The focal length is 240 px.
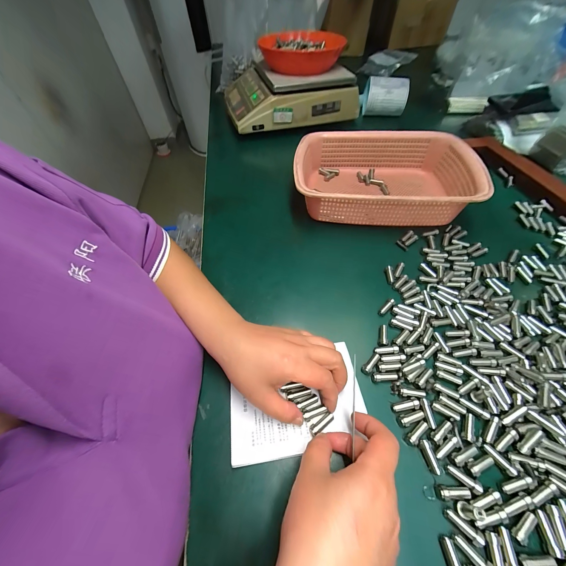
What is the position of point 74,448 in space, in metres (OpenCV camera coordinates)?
(-0.135, 0.107, 0.156)

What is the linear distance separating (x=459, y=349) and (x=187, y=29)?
7.033ft

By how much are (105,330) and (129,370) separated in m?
0.037

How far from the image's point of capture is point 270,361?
8.79 inches

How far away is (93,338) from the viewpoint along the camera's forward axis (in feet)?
0.582

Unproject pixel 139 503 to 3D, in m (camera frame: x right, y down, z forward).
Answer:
(-0.102, 0.157, 0.172)

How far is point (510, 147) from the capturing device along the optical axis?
552 millimetres

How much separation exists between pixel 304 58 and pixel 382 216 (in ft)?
1.484

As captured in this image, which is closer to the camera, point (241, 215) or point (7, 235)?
point (7, 235)

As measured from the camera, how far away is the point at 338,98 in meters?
0.611

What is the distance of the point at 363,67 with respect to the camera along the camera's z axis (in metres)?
0.917

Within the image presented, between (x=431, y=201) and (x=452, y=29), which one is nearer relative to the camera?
(x=431, y=201)

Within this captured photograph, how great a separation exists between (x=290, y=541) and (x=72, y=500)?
0.442 ft

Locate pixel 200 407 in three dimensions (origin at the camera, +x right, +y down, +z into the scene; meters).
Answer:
(-0.088, 0.132, 0.257)

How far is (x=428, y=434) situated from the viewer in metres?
0.238

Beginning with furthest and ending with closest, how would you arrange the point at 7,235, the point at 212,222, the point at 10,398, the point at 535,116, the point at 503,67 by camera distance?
the point at 503,67, the point at 535,116, the point at 212,222, the point at 7,235, the point at 10,398

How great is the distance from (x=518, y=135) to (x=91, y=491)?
0.909m

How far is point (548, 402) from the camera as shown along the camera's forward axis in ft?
0.815

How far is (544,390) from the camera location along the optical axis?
0.832 feet

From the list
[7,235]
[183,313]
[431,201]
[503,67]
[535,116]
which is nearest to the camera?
[7,235]

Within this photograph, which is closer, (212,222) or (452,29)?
(212,222)

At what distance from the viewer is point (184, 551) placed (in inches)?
7.65

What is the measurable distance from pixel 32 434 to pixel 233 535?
6.68 inches
